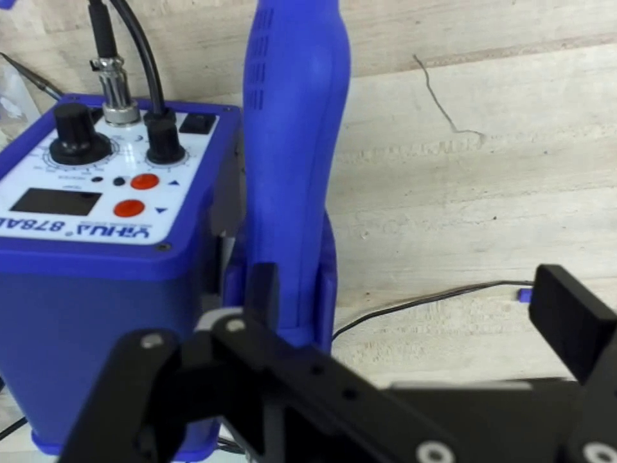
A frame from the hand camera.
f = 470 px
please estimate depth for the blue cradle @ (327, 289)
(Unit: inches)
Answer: approximately 7.9 in
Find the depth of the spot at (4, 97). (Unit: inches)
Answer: approximately 10.7 in
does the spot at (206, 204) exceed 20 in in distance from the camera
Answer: no
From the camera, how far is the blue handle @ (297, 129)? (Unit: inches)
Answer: approximately 6.3 in
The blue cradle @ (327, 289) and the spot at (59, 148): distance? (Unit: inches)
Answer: approximately 5.5 in
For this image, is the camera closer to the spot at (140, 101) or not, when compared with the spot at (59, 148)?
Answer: no
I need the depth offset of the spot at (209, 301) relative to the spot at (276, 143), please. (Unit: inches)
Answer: approximately 2.5 in
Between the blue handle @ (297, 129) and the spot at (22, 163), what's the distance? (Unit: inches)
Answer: approximately 5.4 in
